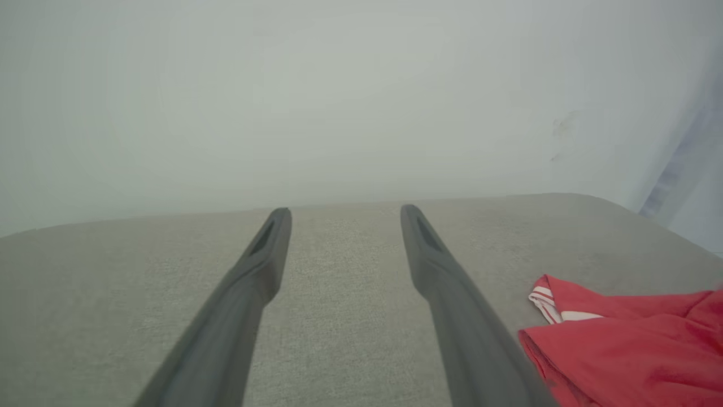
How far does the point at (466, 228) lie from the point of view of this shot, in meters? 0.407m
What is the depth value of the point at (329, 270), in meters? 0.309m
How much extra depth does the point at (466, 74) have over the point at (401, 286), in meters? 0.294m
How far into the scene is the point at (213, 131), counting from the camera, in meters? 0.522m
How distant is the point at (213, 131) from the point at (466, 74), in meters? 0.526m
